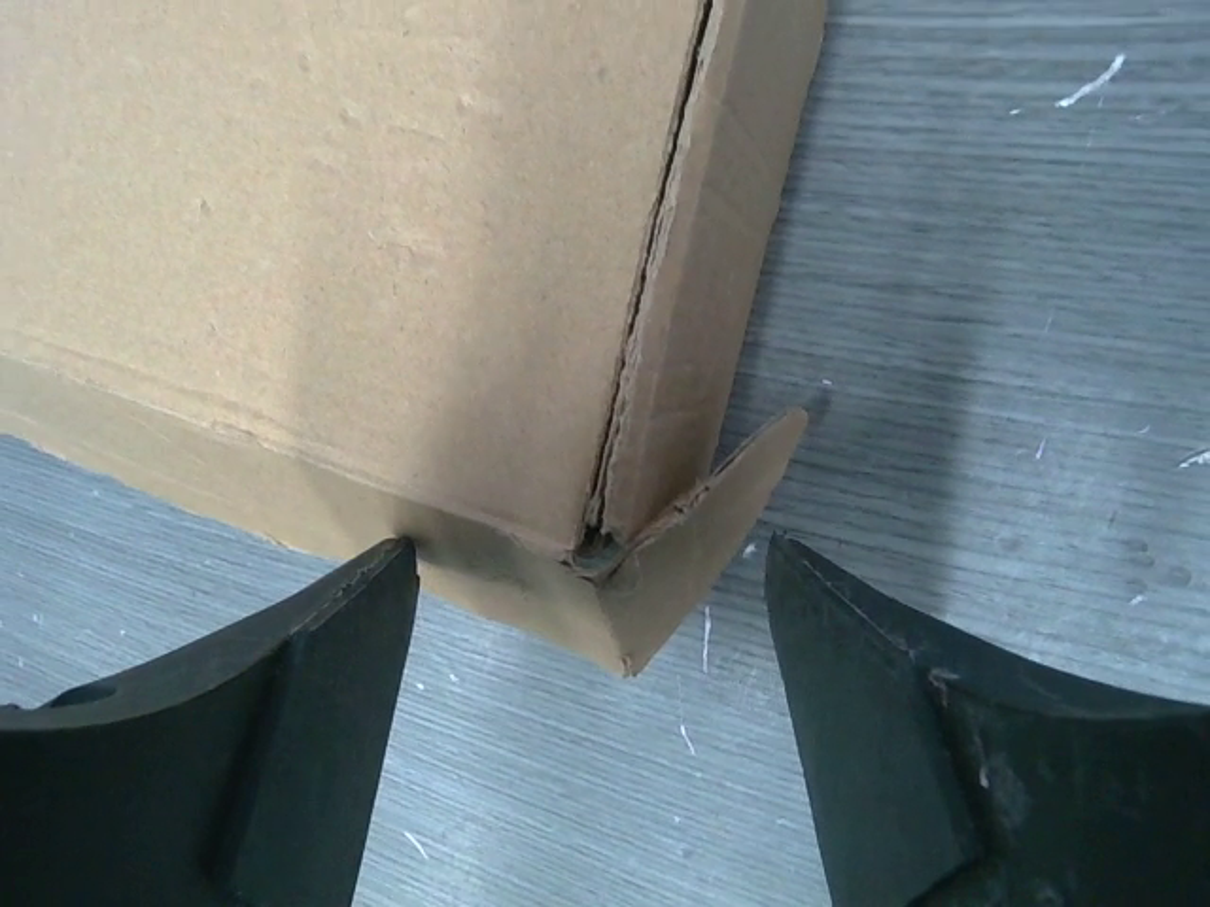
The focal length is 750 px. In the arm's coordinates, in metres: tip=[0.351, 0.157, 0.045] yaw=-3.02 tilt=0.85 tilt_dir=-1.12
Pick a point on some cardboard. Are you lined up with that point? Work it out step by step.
Cardboard: pixel (363, 273)
Where the gripper would land if it went straight down: (584, 550)
Error right in the picture ≈ -0.026 m
Error up in the picture ≈ 0.052 m
Picture right, in the arm's axes = (cos(yaw), sin(yaw)) = (cos(-3.02), sin(-3.02)) = (-0.993, -0.121)
Picture up, in the arm's axes = (-sin(yaw), cos(yaw)) = (0.121, -0.993)
Move = error right * picture right + error up * picture up = -0.026 * (-0.993, -0.121) + 0.052 * (0.121, -0.993) = (0.032, -0.048) m
Goal = tip + move = (0.351, 0.157) + (0.032, -0.048) = (0.383, 0.109) m
Length of the move = sqrt(0.032^2 + (-0.048)^2) = 0.058 m
Lined up (within 0.02 m)? 0.058 >= 0.02, so no
